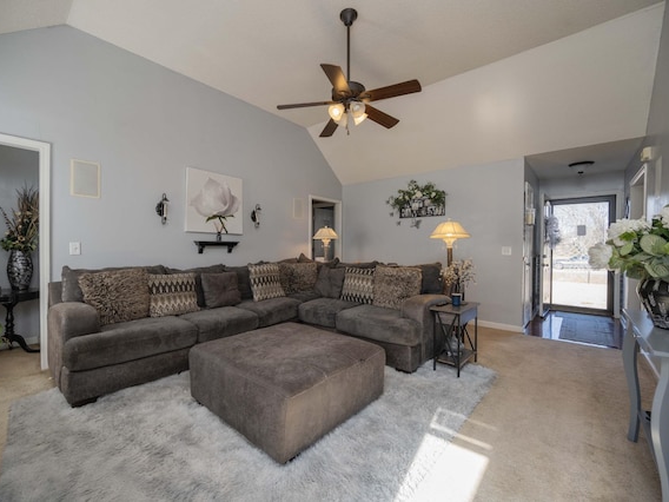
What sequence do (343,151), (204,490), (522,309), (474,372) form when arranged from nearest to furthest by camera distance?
(204,490) < (474,372) < (522,309) < (343,151)

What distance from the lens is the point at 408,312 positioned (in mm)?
2959

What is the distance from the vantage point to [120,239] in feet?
10.5

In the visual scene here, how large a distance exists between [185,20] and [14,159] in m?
2.66

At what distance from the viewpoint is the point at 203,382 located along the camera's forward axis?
2.08 m

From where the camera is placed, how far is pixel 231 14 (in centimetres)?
268

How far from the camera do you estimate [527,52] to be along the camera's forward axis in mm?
3247

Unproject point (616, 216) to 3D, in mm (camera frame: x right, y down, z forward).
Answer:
(4971, -613, 5683)

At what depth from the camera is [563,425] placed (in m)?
2.10

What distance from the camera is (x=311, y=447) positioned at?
1754mm

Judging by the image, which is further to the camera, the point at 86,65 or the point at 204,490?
the point at 86,65

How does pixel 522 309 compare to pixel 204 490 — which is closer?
pixel 204 490

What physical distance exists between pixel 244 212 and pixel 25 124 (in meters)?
2.36

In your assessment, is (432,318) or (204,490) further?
(432,318)

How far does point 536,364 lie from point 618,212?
4235 mm

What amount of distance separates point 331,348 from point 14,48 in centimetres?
366

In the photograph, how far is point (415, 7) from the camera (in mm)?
2593

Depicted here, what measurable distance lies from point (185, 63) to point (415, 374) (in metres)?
4.06

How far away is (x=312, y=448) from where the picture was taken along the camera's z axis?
175cm

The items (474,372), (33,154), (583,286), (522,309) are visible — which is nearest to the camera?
(474,372)

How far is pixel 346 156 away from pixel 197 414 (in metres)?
4.61

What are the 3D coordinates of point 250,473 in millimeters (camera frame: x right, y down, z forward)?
(-427, 1119, 1547)

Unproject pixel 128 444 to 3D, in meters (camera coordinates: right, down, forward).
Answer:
(-1.19, 1.12, 1.74)
